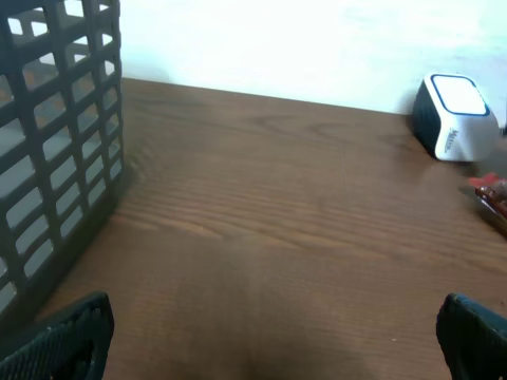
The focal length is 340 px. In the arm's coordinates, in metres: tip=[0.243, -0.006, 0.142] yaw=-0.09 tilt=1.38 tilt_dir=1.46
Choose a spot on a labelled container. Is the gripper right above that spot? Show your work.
Labelled container: at (27, 96)
Where the gripper would land: below the image
Error right in the image ≈ -0.129 m
Error up in the image ≈ 0.116 m
Image right, in the arm's axes = (cos(yaw), sin(yaw)) = (cos(-0.09), sin(-0.09)) = (0.996, -0.090)
Image up, in the arm's axes = (-sin(yaw), cos(yaw)) = (0.090, 0.996)
Move = error right · image right + error up · image up = -0.129 · (0.996, -0.090) + 0.116 · (0.090, 0.996) = (-0.118, 0.127) m
Goal = tip + move = (0.243, -0.006) + (-0.118, 0.127) = (0.125, 0.121) m
Length of the move = √((-0.118)² + 0.127²) = 0.173 m
Lined up (within 0.02 m)? 0.173 ≥ 0.02, so no
